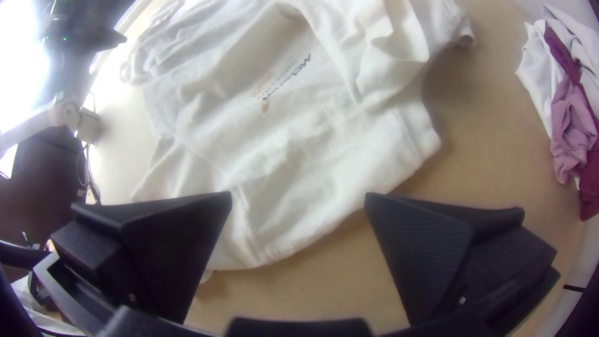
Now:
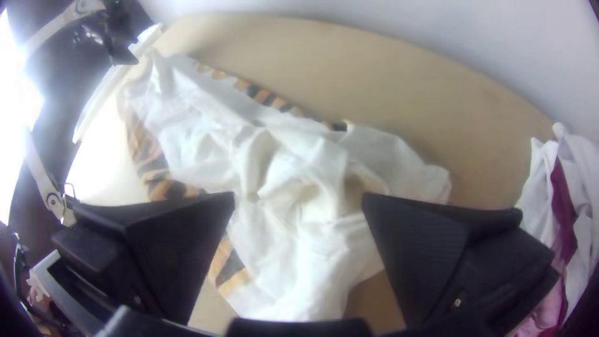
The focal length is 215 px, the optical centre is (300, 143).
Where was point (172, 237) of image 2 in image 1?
on the gripper
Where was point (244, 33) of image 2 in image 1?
out of view
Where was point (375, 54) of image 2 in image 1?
out of view
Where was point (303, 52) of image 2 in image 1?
out of view
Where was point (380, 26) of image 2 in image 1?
out of view
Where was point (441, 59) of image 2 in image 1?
out of view
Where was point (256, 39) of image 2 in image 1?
out of view
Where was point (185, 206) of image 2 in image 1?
on the gripper
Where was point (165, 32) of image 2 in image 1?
out of view
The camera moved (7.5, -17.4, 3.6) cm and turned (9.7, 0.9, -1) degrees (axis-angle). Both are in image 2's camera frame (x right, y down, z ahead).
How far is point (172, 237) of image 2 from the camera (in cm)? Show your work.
Same point in image 1: it moves with the camera, so can't triangulate
Depth ≈ 5.7 cm
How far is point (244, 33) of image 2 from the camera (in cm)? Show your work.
Same point in image 1: out of view, so can't triangulate
Depth ≈ 39.9 cm
